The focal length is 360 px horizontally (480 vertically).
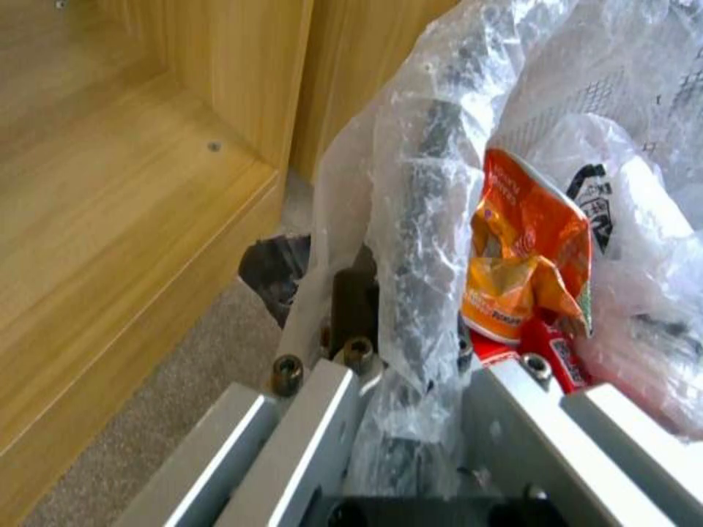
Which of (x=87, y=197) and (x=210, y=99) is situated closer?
(x=87, y=197)

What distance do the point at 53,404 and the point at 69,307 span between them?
6.3cm

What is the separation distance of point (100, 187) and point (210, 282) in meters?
0.13

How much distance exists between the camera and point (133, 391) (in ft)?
1.16

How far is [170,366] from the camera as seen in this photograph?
0.38 metres

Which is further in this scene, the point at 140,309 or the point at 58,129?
the point at 58,129

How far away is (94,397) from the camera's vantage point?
0.30 meters

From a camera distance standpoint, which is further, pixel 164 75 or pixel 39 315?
pixel 164 75

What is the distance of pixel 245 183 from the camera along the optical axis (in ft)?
1.38

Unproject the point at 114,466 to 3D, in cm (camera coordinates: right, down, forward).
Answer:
(-21.7, 13.9, 32.6)

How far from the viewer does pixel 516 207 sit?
0.20 meters

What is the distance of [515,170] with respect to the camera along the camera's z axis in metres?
0.20

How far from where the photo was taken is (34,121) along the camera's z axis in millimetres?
365

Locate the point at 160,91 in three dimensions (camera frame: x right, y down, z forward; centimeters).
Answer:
(-23.7, -16.4, 44.3)

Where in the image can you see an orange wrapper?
(528, 255)

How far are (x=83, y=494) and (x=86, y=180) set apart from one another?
22.3 centimetres

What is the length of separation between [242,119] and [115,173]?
0.482 ft

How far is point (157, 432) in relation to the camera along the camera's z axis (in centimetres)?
34.8
